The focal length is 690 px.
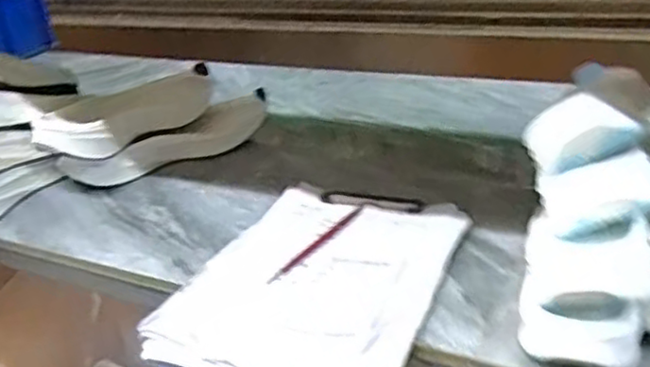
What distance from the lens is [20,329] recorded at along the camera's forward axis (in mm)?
1417

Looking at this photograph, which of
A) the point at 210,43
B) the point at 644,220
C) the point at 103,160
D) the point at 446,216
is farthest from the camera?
the point at 210,43

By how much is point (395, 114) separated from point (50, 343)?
0.920 meters

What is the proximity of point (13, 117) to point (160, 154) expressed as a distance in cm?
18.4

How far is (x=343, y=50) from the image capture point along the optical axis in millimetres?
1903

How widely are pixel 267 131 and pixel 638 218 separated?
57.8cm

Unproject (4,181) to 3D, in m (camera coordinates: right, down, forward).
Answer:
(-0.397, -0.003, 0.852)

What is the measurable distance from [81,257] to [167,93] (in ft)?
1.082

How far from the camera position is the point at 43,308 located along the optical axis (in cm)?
143.7

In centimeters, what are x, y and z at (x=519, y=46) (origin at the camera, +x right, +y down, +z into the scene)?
(49.2, -34.6, 174.2)

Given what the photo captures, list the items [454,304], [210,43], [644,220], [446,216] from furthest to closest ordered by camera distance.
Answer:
1. [210,43]
2. [446,216]
3. [454,304]
4. [644,220]

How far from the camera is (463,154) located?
0.924m

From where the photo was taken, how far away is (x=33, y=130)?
0.824 m

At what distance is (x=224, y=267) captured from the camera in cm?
66.6

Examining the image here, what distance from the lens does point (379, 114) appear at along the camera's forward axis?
103.7 cm

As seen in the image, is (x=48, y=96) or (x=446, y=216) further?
(x=48, y=96)

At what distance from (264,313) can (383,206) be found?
21.3cm

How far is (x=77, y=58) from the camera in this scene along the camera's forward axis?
1488mm

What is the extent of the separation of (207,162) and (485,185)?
0.381 m

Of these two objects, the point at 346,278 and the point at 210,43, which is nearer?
the point at 346,278

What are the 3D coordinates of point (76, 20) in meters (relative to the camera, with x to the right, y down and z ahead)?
(-0.936, -0.615, 2.596)

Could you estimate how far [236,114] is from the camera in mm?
990

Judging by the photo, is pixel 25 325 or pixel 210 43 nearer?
pixel 25 325
